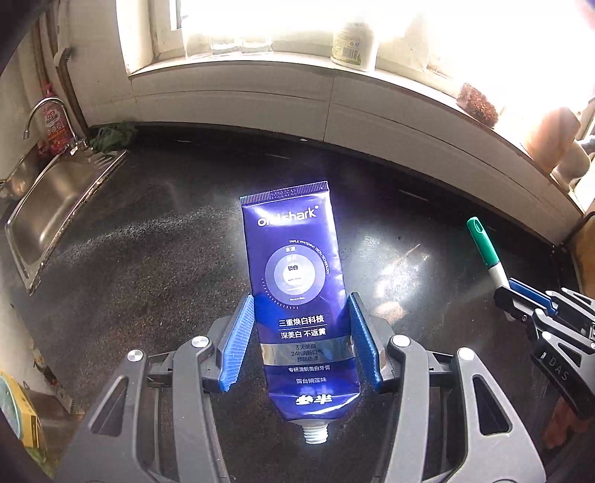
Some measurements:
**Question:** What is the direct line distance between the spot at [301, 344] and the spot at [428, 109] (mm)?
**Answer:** 339 mm

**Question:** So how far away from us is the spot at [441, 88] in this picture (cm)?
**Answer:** 27.3 cm

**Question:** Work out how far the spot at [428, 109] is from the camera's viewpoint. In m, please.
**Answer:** 0.252 m

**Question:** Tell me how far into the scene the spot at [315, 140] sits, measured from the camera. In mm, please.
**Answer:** 361 mm

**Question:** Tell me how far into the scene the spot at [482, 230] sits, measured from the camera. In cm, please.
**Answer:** 15.0 cm

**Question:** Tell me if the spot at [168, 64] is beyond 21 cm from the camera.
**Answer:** yes

